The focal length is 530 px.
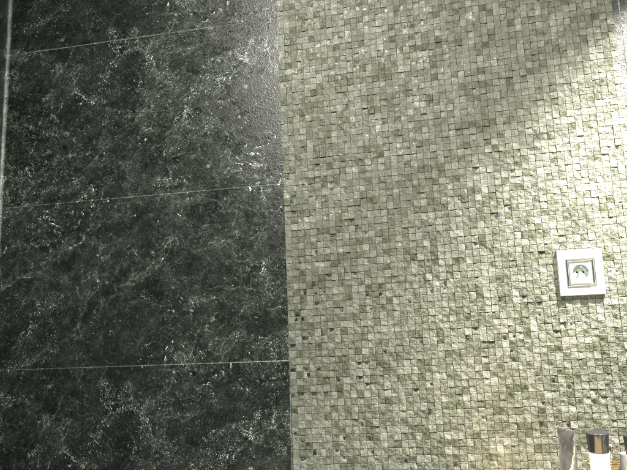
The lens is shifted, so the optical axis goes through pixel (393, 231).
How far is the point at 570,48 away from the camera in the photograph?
5.22 feet

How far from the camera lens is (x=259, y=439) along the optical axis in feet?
5.27

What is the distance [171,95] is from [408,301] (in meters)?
1.06

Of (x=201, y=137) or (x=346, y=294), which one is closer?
(x=346, y=294)

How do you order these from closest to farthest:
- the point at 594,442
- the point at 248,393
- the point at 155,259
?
the point at 594,442
the point at 248,393
the point at 155,259

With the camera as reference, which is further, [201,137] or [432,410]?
[201,137]

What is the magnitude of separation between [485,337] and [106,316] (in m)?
1.21

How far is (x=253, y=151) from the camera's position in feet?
5.67

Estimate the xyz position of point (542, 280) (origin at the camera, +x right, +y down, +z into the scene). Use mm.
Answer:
(424, 141, 1524)

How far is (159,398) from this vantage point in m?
1.67

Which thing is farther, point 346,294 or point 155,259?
point 155,259

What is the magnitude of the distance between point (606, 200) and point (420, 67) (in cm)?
68

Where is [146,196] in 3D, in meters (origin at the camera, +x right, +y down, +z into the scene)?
(-0.82, -0.11, 1.77)

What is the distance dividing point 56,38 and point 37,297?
36.1 inches

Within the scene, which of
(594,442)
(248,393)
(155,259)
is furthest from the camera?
(155,259)

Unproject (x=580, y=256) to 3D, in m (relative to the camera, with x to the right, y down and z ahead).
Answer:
(0.52, 0.07, 1.50)

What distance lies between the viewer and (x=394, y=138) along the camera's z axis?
65.0 inches

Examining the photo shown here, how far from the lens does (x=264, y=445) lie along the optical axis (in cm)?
160

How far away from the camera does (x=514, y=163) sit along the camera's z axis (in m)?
1.58

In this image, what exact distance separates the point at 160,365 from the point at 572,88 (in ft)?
5.00

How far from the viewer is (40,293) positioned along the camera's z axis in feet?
5.87

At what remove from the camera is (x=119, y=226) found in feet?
5.82

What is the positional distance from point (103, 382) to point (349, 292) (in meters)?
0.86
